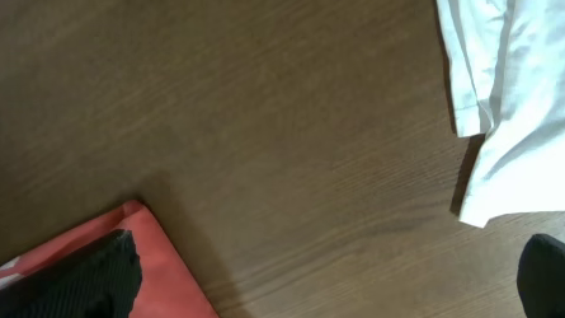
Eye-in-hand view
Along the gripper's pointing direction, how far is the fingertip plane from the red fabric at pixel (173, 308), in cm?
17.8

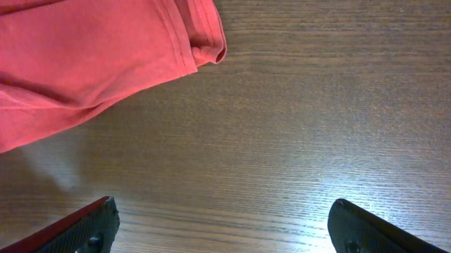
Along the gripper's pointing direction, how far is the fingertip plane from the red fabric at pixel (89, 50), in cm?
14.2

